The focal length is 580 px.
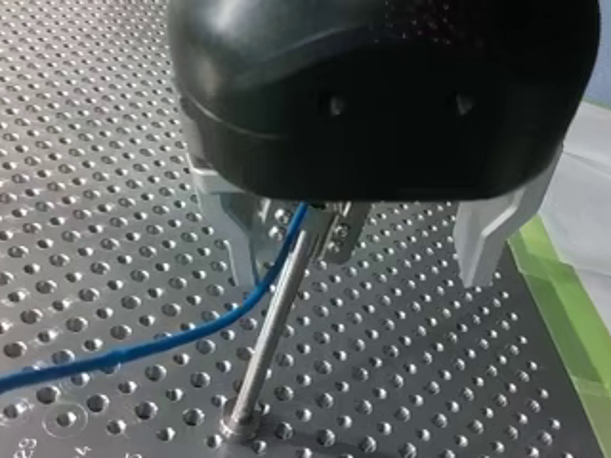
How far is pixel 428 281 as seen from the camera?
14.73 inches

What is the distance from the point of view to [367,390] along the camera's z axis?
0.949 ft

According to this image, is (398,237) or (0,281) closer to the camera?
(0,281)

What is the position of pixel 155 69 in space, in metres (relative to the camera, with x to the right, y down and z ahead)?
(-0.127, -0.135, 0.500)

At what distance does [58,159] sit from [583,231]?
1.369ft

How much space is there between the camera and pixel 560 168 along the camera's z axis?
1.977ft

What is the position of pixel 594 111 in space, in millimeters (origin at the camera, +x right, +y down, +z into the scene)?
(402, -163, 806)

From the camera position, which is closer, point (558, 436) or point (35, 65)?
point (558, 436)

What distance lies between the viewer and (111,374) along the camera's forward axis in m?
0.257

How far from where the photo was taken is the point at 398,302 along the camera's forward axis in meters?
0.349

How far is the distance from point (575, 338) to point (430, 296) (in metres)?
0.100

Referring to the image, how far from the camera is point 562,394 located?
326mm

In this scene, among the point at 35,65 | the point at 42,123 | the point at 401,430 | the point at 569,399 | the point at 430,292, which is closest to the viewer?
the point at 401,430

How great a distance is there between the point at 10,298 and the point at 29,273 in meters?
0.016

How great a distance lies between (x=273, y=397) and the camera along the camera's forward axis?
0.270m

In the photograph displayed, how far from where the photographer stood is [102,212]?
34.0 centimetres

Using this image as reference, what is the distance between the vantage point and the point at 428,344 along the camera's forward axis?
12.90 inches

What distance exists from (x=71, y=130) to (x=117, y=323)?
17.4cm

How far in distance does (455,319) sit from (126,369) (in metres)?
0.194

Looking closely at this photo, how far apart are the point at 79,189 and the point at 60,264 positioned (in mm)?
60

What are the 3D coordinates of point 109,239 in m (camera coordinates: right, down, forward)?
(-0.108, 0.006, 0.324)

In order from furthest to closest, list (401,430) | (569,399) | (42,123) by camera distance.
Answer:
1. (42,123)
2. (569,399)
3. (401,430)
